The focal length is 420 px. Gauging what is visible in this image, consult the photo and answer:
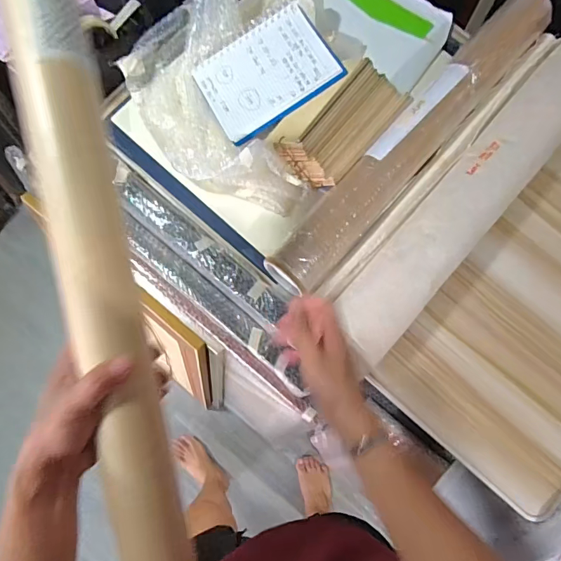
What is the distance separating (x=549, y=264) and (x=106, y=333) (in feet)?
2.235

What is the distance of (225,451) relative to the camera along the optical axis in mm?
1339

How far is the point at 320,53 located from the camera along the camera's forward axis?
0.738 m

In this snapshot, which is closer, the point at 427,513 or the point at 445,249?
the point at 427,513

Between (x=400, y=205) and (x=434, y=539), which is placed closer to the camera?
(x=434, y=539)

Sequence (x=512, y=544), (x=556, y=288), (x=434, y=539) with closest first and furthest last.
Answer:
(x=434, y=539) → (x=512, y=544) → (x=556, y=288)

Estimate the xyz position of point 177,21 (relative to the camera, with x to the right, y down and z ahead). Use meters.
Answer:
(-0.182, -0.454, 0.804)

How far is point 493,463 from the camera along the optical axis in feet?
1.986

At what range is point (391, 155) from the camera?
0.663 metres

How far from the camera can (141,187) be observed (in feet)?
2.314

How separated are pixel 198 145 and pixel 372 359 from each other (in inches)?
17.54

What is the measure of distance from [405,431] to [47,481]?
69.7 centimetres

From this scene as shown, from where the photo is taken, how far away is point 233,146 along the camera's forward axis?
73.0 centimetres

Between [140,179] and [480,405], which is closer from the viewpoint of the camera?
[480,405]

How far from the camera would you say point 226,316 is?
0.729 meters

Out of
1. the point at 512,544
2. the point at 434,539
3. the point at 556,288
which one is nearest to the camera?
the point at 434,539

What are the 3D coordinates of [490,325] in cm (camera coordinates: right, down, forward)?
(33.5, 7.4, 65.9)

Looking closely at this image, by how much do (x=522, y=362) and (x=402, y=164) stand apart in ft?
1.197

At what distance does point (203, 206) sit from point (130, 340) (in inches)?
16.66

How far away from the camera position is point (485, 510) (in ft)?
2.058

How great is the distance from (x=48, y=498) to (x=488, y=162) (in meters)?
0.701

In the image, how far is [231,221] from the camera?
0.728m

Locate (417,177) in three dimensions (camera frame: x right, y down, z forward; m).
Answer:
(0.222, -0.163, 0.698)
